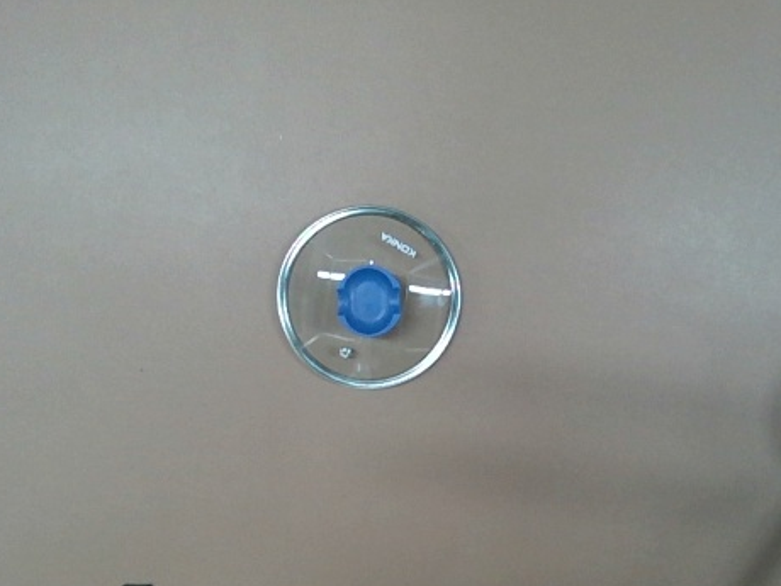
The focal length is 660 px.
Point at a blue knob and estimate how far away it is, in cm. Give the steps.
Location: (370, 293)
Edges: (370, 265), (370, 337)
Size in pixels = 337 - 265 = 72 px
Actual size ~ 6.2 cm
Depth = focal length * actual size / size in pixels = 660 * 6.2 / 72 = 56.8 cm
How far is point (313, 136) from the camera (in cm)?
60.2
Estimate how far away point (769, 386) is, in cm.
65.3
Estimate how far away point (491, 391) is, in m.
0.647
